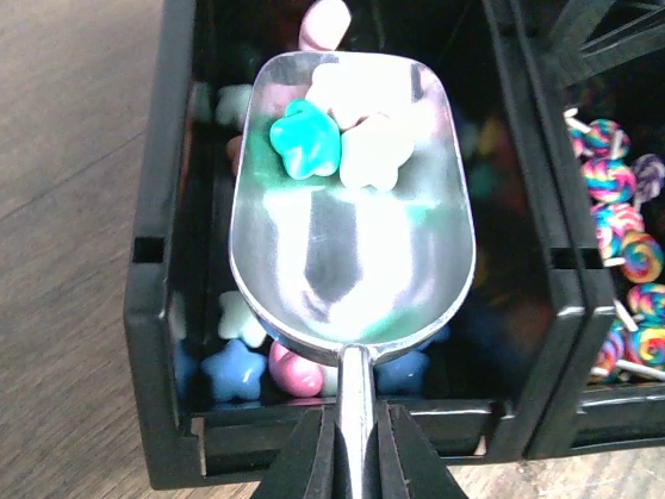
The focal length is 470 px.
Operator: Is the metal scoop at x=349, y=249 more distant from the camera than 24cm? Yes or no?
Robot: No.
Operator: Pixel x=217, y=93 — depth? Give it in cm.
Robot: Approximately 20.5cm.
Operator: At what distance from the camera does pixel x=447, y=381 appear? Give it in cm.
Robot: Approximately 18.4cm.
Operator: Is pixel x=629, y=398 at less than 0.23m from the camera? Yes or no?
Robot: Yes.
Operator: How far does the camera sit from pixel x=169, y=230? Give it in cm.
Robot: Approximately 11.6cm.
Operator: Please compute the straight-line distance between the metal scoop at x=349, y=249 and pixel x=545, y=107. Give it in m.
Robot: Approximately 0.087m.
